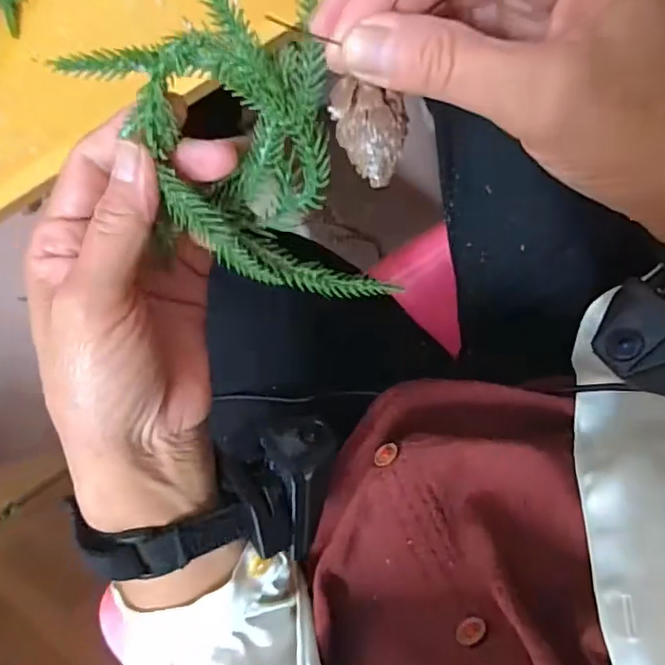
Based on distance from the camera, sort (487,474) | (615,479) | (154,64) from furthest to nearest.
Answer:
(487,474) > (615,479) > (154,64)

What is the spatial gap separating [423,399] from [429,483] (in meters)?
0.06

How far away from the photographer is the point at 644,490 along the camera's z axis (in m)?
0.21

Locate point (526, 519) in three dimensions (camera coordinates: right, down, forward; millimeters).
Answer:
(83, 79, 243)

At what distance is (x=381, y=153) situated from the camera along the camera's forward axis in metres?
0.18

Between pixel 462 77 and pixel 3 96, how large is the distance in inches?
13.43

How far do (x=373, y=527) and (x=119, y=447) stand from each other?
0.410 feet

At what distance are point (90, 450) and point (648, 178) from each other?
199 mm

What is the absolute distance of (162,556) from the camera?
0.780ft

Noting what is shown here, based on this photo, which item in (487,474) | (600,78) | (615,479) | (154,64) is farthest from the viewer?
(487,474)

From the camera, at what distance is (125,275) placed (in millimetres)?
199

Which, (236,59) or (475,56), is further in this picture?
(236,59)

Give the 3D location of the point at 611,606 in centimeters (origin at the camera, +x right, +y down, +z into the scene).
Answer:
(9.4, 9.1, 19.1)

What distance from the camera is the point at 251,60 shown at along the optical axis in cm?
18.9

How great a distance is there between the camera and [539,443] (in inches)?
10.45

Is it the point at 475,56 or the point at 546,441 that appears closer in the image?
the point at 475,56

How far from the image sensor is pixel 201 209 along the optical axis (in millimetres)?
202

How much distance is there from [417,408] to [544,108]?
7.74 inches

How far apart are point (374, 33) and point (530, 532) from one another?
7.89 inches

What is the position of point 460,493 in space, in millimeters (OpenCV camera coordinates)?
(59, 73, 262)

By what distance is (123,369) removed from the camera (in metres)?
0.20

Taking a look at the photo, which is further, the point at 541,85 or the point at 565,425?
the point at 565,425

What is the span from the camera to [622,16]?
132 mm
